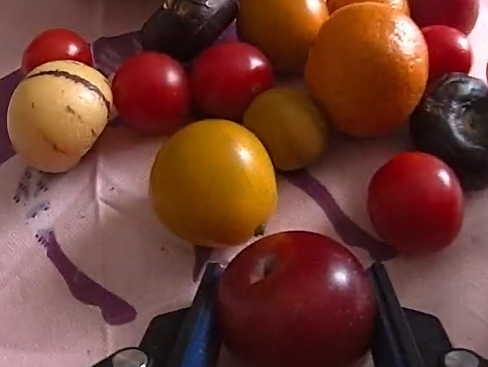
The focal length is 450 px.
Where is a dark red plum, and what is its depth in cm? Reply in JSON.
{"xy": [297, 311], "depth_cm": 9.5}
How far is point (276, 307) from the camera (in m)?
0.096
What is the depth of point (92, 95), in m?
0.133
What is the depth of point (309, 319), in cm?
9.4
